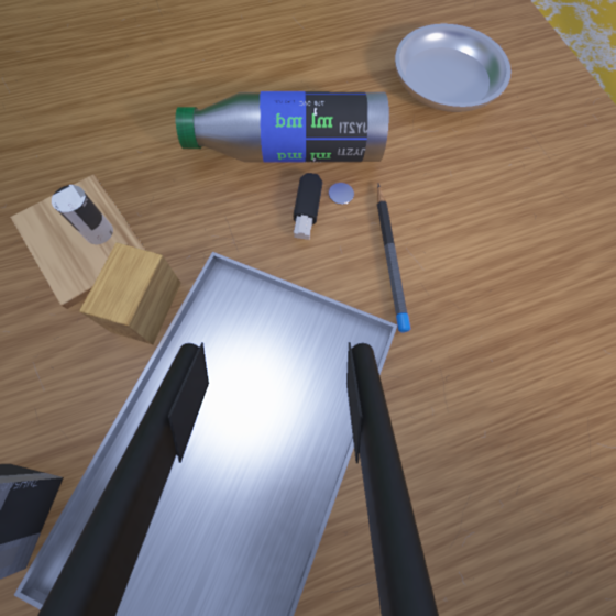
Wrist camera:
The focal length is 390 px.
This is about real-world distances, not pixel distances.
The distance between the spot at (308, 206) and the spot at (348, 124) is 64 mm.
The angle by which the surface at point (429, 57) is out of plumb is 90 deg.
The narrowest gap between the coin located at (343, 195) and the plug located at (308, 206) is 6 mm.
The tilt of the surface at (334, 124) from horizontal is 40 deg.
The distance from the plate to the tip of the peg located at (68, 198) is 41 mm.
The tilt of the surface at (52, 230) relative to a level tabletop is 0 deg.
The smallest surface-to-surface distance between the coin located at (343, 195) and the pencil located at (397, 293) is 18 mm.
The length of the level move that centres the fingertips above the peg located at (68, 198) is 192 mm.
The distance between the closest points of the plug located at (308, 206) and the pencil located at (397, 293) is 44 mm.
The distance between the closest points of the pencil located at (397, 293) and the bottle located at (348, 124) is 16 mm.
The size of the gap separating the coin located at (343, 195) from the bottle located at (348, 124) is 16 mm.
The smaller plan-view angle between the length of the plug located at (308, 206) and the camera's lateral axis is 82 deg.
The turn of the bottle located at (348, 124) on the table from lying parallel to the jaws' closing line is 2 deg.
